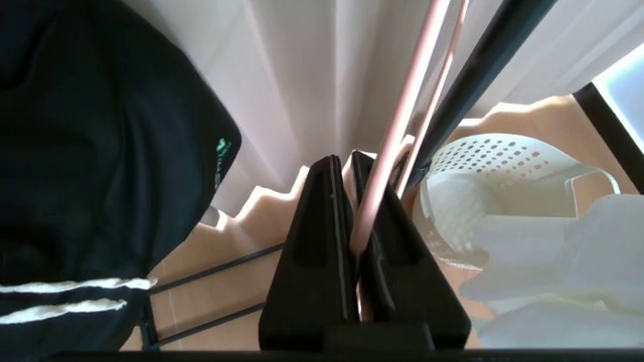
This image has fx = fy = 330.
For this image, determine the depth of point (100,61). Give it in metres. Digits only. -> 0.276
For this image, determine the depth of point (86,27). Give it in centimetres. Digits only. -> 25.6
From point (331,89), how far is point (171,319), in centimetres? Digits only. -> 95.5
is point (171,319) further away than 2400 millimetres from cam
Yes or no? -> no
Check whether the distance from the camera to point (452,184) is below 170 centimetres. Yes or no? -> yes
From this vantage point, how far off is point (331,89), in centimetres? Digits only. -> 65.2
